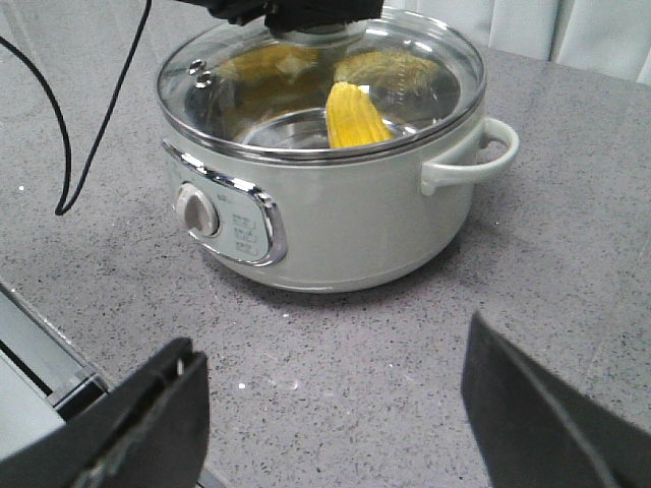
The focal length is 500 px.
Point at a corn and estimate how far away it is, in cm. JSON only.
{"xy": [353, 119], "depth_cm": 40.4}
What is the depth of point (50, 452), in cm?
7.1
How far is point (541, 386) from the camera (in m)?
0.085
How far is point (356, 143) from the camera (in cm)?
37.6
